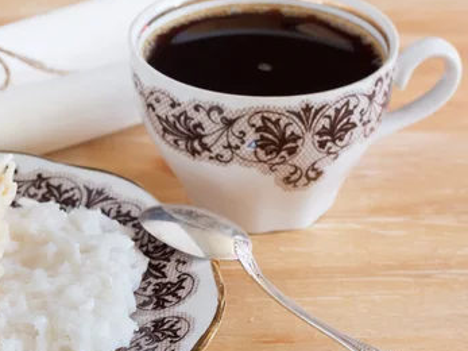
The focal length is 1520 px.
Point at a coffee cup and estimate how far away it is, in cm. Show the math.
Location: (267, 124)
Edges: (143, 116), (459, 81)
Size in the image = √((459 - 143)² + (116 - 81)²) = 318 px
Real size ≈ 9.9 cm
Depth = focal length × real size / size in the image = 1520 × 9.9 / 318 = 47.3 cm
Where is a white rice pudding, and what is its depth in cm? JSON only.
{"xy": [15, 324], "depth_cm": 41.9}
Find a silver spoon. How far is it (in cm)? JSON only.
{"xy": [239, 249], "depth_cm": 45.6}
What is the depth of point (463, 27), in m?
0.623
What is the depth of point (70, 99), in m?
0.529
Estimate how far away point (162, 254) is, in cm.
45.5
